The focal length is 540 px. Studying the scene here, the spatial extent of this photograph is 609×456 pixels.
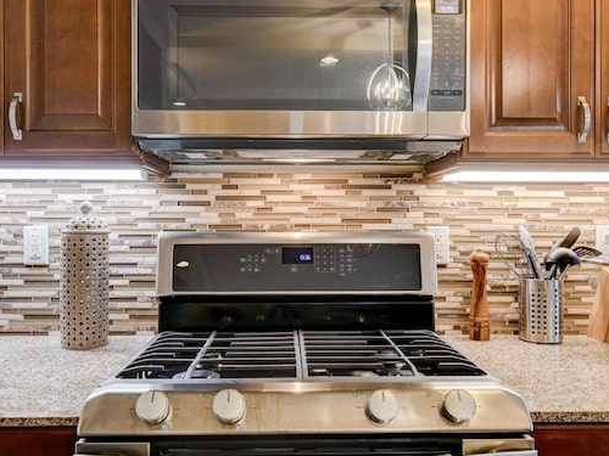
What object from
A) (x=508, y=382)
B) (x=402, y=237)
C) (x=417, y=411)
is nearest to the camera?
(x=417, y=411)

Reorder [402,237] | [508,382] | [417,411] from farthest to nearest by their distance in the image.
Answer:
[402,237], [508,382], [417,411]

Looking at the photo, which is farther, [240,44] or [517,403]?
[240,44]

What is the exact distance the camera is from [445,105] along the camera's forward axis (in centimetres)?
126

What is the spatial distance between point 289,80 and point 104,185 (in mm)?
687

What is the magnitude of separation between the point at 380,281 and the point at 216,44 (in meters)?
0.74

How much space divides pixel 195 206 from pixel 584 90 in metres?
1.07

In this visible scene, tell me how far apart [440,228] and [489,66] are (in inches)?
19.7

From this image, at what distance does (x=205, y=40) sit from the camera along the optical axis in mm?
1231

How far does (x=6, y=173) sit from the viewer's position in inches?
57.5

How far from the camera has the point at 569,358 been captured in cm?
134

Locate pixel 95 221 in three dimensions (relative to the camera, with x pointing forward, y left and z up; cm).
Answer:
(142, 56, 2)

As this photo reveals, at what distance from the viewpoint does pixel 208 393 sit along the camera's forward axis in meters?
0.96

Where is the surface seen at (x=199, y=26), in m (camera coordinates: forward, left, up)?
(1.23, 0.24, 0.47)

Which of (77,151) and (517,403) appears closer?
(517,403)

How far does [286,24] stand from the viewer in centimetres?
124

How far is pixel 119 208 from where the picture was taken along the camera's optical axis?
5.19ft

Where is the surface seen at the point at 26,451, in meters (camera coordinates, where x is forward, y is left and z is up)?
(0.96, 0.50, -0.41)

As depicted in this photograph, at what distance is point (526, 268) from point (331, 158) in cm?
67

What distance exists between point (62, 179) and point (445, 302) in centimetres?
119

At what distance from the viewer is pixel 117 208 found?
62.2 inches

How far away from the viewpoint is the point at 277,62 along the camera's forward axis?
1.23 meters
